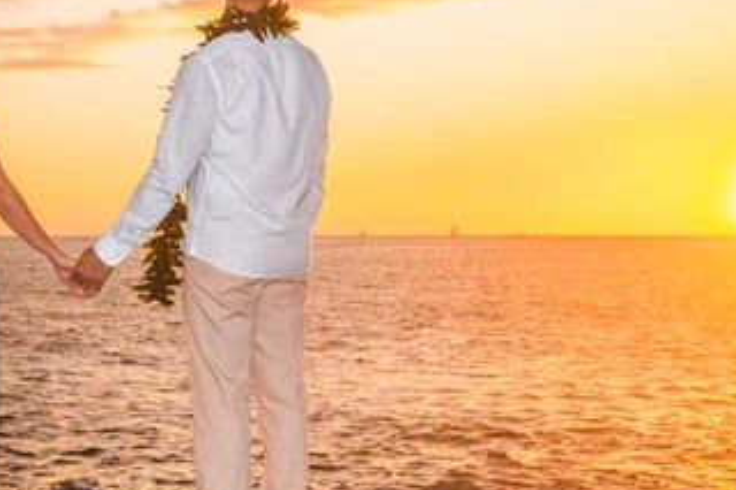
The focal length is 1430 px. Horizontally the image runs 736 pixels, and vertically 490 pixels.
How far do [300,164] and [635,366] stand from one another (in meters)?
41.6

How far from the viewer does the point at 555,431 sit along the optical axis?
3250cm

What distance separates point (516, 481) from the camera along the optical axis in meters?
26.1

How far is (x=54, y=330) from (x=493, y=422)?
3685 cm

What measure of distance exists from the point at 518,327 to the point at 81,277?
60.5m

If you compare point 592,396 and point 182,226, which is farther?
point 592,396

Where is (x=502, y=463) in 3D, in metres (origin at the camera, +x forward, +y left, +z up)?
(27.96, -2.58, -4.21)

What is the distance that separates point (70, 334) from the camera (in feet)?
208

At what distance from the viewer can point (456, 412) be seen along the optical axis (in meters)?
35.3

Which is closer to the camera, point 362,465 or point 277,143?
point 277,143

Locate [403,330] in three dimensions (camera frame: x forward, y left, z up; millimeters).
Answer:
(66080, -1616, -3901)

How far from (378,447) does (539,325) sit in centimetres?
4163

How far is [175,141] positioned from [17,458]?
22561 millimetres

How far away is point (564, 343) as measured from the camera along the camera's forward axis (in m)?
58.6

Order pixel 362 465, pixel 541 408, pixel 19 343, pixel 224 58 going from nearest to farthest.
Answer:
pixel 224 58 < pixel 362 465 < pixel 541 408 < pixel 19 343

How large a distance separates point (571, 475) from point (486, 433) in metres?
5.25

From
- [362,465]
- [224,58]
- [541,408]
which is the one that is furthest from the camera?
[541,408]

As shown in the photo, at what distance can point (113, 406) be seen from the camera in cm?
3708

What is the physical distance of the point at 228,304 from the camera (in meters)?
7.75

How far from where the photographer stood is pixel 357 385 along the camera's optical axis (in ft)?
136

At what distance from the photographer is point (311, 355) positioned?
51285 millimetres

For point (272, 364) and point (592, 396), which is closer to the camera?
point (272, 364)

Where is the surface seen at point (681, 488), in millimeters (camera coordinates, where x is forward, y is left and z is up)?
(25695, -5518, -4289)
